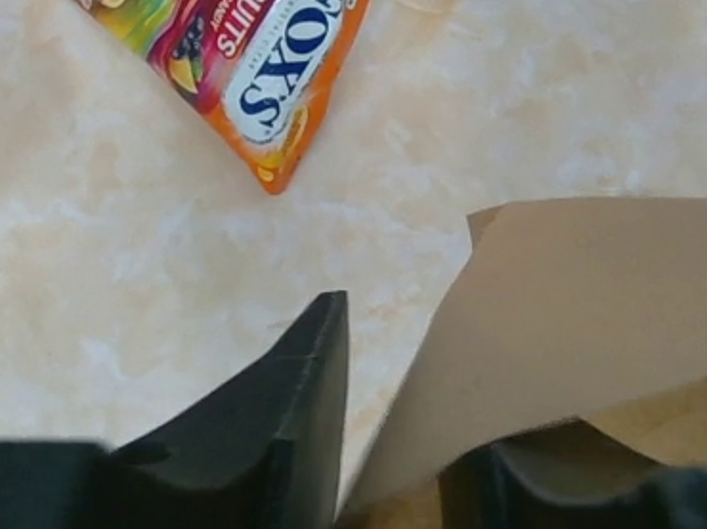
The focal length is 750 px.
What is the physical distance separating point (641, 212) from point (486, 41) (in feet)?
0.924

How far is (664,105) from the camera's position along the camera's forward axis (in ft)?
1.314

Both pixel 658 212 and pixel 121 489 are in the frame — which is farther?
pixel 658 212

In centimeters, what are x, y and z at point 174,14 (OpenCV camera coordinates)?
(-8.1, -11.4, 33.6)

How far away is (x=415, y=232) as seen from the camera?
0.378 metres

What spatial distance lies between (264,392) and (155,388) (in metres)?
0.275

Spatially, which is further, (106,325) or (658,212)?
(106,325)

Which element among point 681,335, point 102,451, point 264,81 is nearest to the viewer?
point 102,451

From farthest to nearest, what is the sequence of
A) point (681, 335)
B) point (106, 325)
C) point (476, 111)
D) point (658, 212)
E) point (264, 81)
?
point (476, 111)
point (106, 325)
point (264, 81)
point (658, 212)
point (681, 335)

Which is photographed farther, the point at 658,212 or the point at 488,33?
the point at 488,33

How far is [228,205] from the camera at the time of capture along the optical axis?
1.213ft

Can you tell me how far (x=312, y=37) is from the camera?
0.320 metres

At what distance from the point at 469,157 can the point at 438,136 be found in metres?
0.019

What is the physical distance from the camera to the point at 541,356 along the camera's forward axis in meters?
0.109

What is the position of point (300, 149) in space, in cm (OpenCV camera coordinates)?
(-2.5, -5.6, 36.1)

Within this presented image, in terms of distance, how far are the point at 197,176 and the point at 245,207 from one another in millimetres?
28

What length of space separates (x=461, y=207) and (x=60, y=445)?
0.355m

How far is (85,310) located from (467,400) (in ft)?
0.979

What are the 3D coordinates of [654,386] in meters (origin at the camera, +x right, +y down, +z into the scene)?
(0.038, 0.015, 0.093)

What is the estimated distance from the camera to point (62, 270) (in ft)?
1.175

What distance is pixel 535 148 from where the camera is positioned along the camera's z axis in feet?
1.279

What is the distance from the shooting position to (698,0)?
0.410 m

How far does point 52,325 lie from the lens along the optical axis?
355 mm
